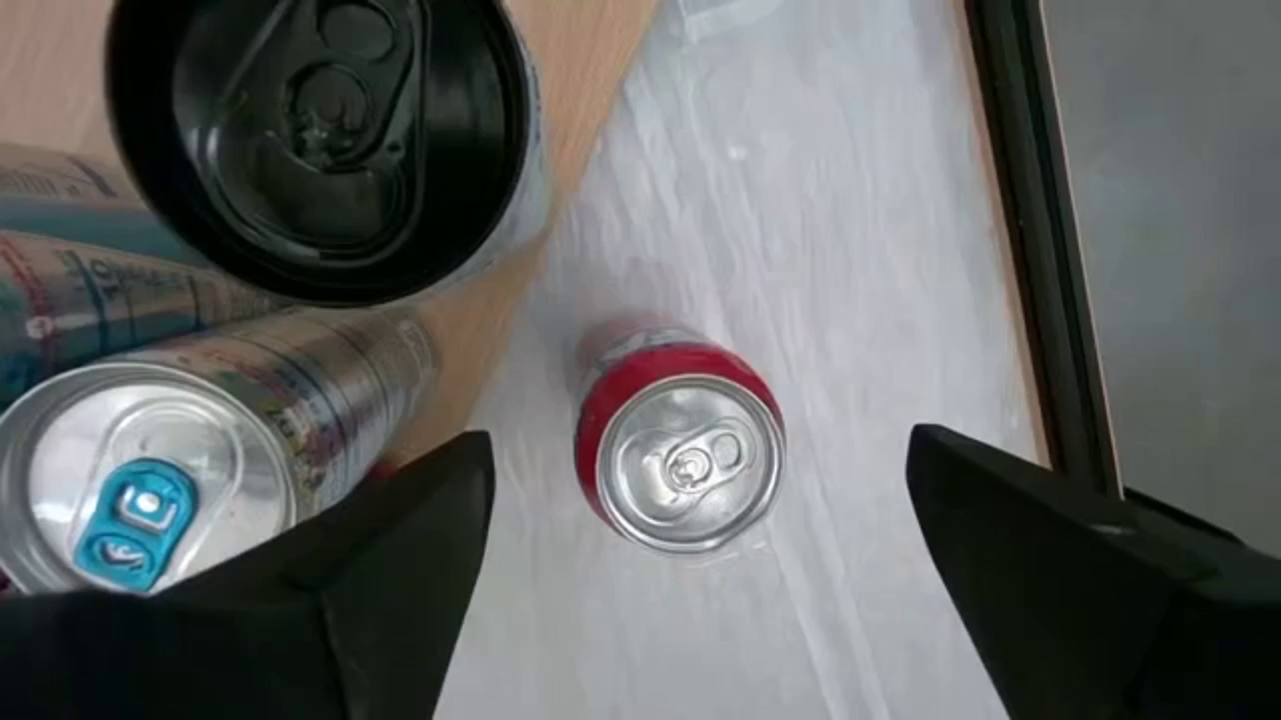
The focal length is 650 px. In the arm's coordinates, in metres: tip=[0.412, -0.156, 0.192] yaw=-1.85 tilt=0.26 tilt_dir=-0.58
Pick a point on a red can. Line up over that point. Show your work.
Red can: at (681, 465)
Spot straight below the gripper: (654, 395)
Offset right in the image ≈ 0.008 m
Offset up in the image ≈ -0.021 m
Image right, in the arm's axes = (cos(yaw), sin(yaw)) = (cos(-1.85), sin(-1.85)) = (-0.276, -0.961)
Image up, in the arm's axes = (-sin(yaw), cos(yaw)) = (0.961, -0.276)
Move = offset right · image right + offset up · image up = 0.008 · (-0.276, -0.961) + (-0.021) · (0.961, -0.276) = (-0.022, -0.002) m
Target = tip + move = (0.412, -0.156) + (-0.022, -0.002) = (0.390, -0.158) m
Length of the move = √((-0.022)² + (-0.002)²) = 0.022 m
Lined up to begin with (within 0.02 m)? 0.022 ≥ 0.02, so no
